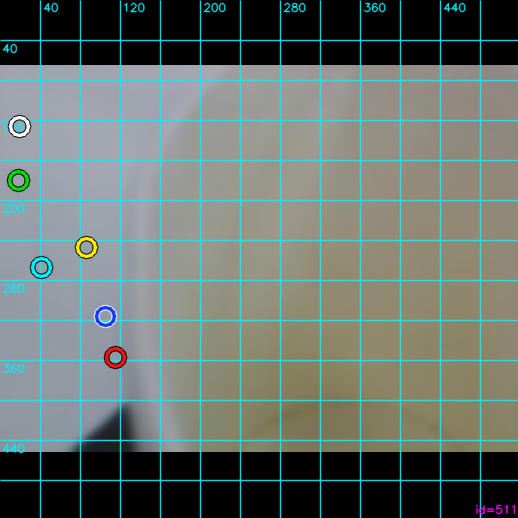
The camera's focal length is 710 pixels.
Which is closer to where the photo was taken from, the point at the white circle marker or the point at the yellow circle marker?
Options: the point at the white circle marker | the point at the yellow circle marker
the point at the yellow circle marker
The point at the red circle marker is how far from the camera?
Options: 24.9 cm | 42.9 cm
24.9 cm
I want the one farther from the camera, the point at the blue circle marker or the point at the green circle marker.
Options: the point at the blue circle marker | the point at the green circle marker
the point at the green circle marker
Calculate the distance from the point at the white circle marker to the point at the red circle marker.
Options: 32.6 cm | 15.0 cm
15.0 cm
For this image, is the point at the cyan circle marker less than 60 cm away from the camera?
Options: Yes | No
Yes
